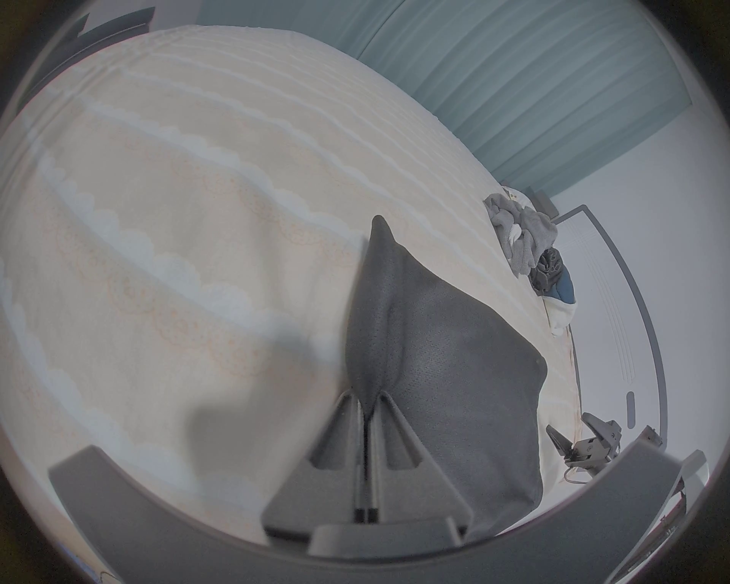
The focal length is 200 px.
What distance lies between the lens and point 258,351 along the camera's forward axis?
7.8cm

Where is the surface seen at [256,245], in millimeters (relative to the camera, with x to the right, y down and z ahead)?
(-56, -24, 93)

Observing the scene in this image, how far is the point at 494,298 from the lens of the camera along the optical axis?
0.235 meters

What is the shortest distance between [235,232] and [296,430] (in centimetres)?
10.1

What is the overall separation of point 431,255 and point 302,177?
0.425 feet

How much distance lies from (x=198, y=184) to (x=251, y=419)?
0.411 feet

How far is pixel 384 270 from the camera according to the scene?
12.2cm

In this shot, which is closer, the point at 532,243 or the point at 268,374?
the point at 268,374

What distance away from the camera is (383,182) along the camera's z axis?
0.594ft

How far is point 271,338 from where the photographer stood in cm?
8.3

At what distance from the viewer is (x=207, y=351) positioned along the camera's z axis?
66 mm

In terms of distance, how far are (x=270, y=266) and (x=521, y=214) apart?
0.541 metres

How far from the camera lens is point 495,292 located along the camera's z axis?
0.803 ft

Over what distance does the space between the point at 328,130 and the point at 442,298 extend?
0.659ft

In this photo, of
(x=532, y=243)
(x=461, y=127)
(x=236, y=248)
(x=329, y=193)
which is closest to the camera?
(x=236, y=248)

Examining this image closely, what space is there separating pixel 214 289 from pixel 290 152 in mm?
121

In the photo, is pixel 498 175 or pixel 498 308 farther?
pixel 498 175

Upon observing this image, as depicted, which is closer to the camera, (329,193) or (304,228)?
(304,228)

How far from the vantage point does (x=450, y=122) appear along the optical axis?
3.175 ft

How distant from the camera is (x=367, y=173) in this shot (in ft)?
0.566

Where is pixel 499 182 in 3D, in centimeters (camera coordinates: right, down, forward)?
(106.4, -86.3, 123.5)

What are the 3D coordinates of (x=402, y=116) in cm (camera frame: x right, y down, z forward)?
(8.9, -40.9, 36.0)

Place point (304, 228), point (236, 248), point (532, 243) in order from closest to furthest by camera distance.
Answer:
point (236, 248) → point (304, 228) → point (532, 243)
